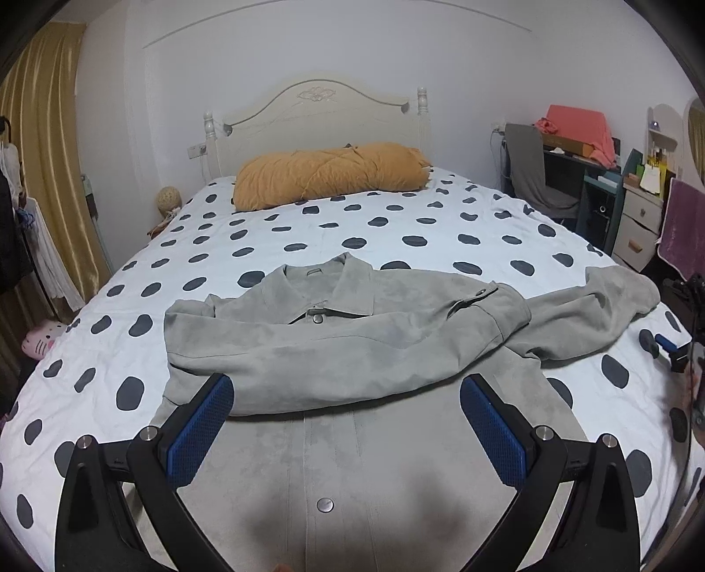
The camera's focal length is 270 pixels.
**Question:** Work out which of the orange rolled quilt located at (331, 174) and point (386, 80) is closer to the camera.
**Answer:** The orange rolled quilt located at (331, 174) sits closer.

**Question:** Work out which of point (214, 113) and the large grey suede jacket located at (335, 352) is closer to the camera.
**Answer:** The large grey suede jacket located at (335, 352) sits closer.

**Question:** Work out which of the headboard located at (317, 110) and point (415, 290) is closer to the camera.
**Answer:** Point (415, 290) sits closer.

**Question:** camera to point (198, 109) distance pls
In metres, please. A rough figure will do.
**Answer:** 1.31 m or so.

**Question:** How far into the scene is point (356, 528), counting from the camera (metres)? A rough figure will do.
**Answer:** Looks like 0.15 m.

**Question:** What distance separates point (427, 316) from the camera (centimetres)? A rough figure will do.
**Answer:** 35 cm, roughly.

